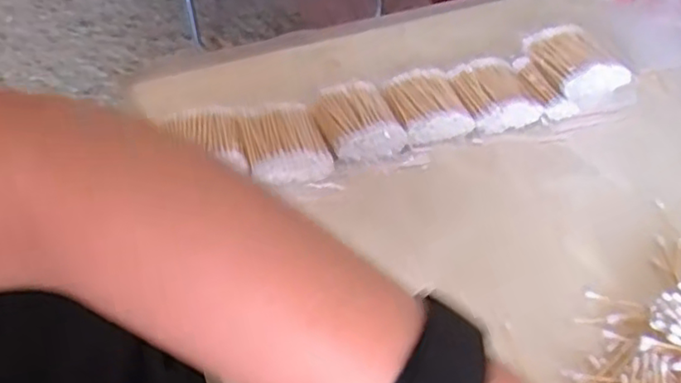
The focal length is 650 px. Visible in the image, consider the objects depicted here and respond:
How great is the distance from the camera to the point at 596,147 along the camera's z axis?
537 millimetres

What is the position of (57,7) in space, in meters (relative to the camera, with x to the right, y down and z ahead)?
(-0.663, -0.432, 1.520)

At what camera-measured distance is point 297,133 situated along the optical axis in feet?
1.781

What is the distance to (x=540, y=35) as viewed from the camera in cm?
56.0

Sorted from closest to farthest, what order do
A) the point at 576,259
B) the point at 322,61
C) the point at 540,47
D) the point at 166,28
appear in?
the point at 576,259 < the point at 540,47 < the point at 322,61 < the point at 166,28

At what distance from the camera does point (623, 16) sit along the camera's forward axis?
65.8 cm

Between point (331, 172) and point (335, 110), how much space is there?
6.0cm

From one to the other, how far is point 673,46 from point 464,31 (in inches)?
7.91

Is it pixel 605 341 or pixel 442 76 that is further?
pixel 442 76

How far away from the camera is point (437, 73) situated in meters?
0.577

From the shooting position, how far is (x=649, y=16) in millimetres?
659

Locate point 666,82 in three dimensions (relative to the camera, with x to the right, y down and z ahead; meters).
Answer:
(0.293, -0.098, 0.583)

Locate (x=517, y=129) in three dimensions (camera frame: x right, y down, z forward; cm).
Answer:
(15.2, -5.3, 55.8)

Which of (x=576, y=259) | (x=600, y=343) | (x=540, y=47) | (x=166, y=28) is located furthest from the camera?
(x=166, y=28)

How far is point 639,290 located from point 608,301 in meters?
0.026

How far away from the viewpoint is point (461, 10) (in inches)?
26.72

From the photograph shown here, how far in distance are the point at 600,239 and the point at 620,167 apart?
75mm

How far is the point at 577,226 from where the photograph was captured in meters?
0.496

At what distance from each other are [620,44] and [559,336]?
12.86 inches

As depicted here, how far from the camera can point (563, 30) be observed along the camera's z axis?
1.854ft

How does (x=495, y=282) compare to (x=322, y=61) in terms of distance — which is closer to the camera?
(x=495, y=282)

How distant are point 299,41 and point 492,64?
0.203 metres

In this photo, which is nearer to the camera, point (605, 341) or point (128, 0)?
point (605, 341)
